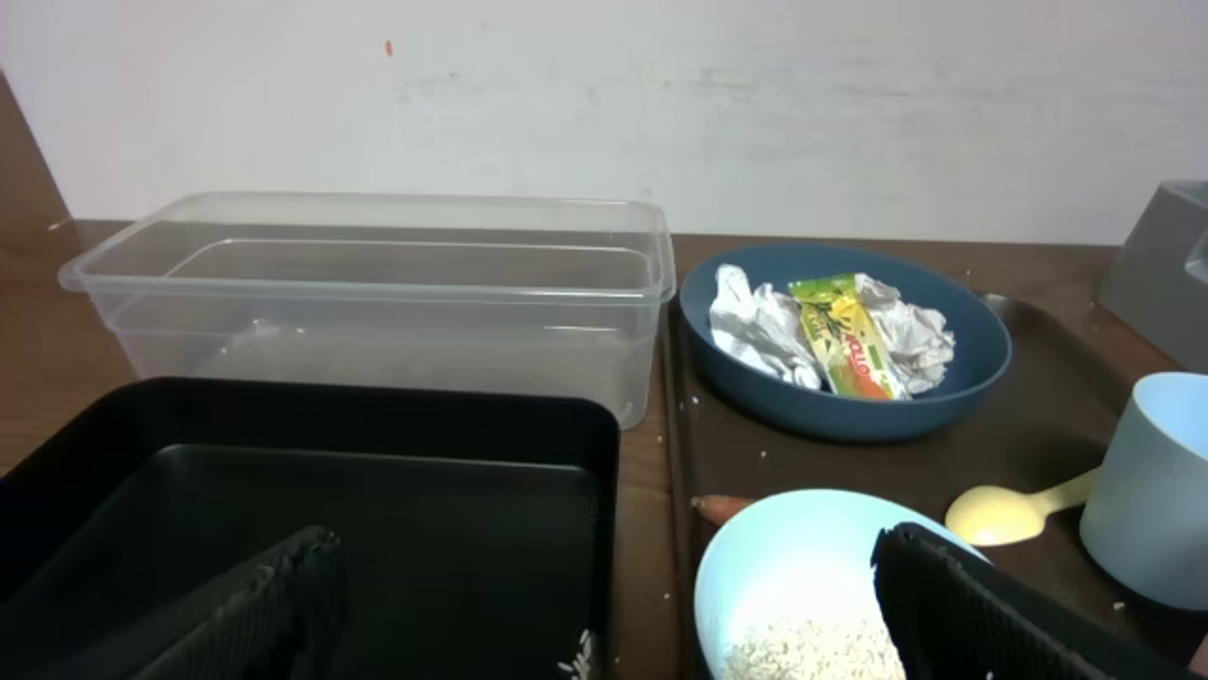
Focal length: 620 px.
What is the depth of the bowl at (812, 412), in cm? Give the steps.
Real size ≈ 19.3 cm
Opposite edges: (687, 322), (1007, 368)
Size in the image = sqrt((1007 - 687)^2 + (368 - 322)^2) = 323 px
Depth = focal length * real size / size in the image = 620 * 19.3 / 323 = 37.0 cm
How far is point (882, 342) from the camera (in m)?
0.392
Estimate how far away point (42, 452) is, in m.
0.280
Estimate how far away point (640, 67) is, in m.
0.540
